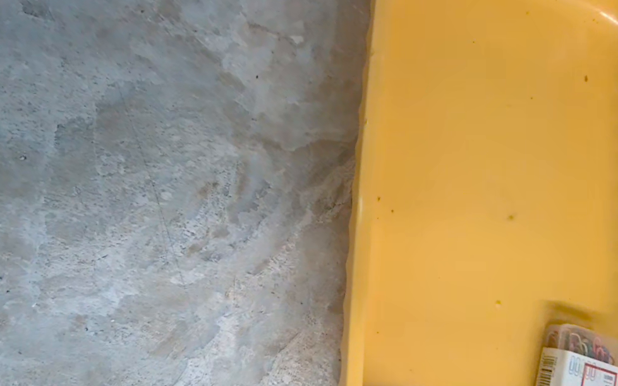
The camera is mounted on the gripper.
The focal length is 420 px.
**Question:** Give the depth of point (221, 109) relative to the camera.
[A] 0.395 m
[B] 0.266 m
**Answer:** [B]

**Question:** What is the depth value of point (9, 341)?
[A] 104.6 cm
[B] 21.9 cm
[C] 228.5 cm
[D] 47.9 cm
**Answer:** [B]

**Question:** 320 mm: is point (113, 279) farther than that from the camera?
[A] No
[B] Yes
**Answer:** [A]

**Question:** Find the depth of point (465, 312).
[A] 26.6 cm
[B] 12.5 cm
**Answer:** [A]

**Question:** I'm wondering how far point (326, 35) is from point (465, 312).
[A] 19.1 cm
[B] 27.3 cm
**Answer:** [A]

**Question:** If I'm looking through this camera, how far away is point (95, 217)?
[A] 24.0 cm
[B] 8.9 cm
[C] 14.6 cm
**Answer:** [A]

